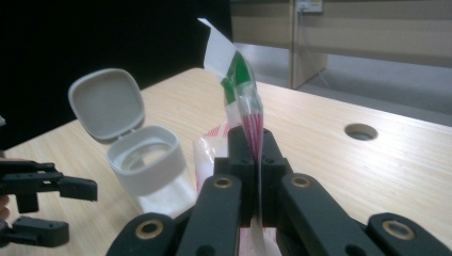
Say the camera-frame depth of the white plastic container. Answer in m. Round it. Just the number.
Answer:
0.28
